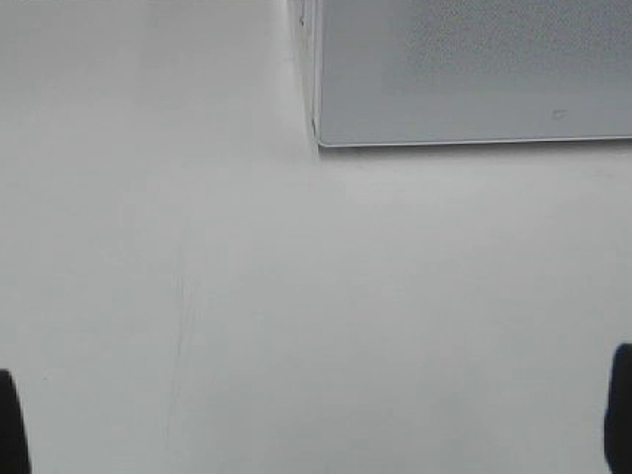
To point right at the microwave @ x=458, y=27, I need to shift 9.4 centimetres right and 3.0 centimetres up.
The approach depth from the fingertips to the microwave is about 37.5 centimetres.
